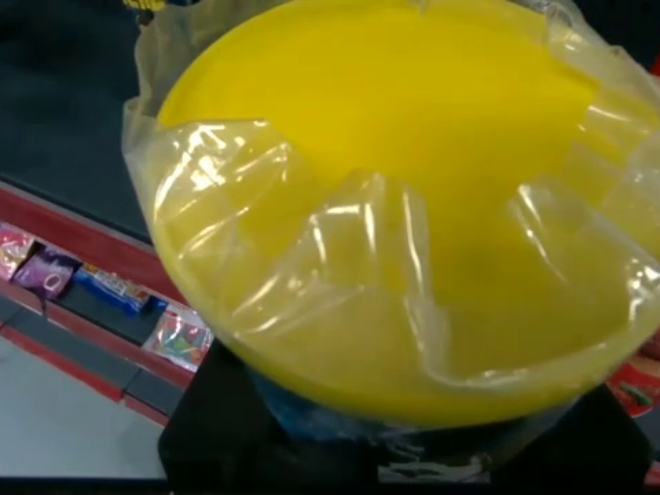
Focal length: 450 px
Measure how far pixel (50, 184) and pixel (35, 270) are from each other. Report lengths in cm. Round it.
54 centimetres
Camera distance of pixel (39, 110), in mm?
491 millimetres
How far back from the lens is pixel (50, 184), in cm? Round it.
42 centimetres
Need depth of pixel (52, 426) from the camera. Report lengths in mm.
1167 millimetres
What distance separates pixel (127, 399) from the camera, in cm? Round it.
115 centimetres
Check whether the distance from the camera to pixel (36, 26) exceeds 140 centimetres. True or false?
false
